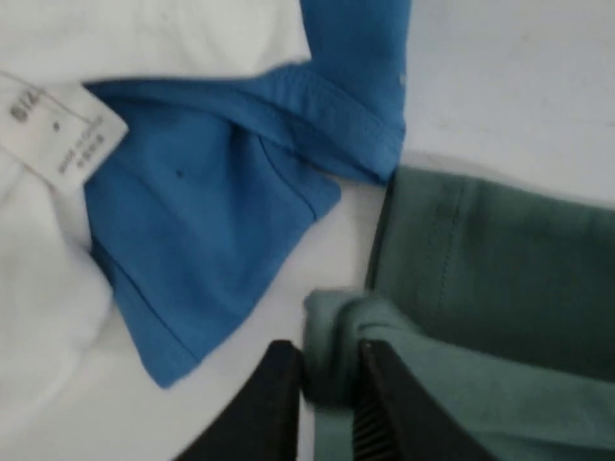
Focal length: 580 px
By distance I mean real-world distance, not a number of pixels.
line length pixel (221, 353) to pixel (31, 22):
11.2cm
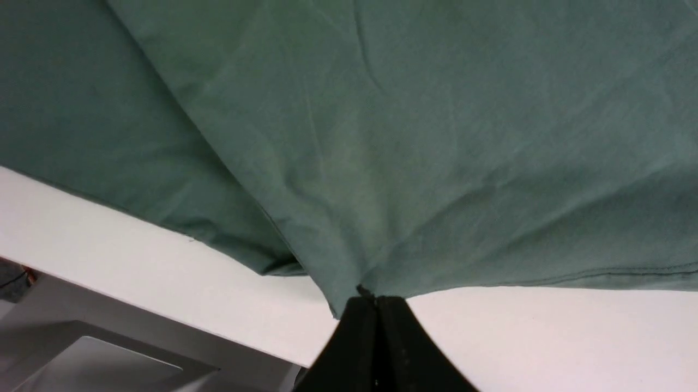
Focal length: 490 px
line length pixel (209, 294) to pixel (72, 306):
37.7cm
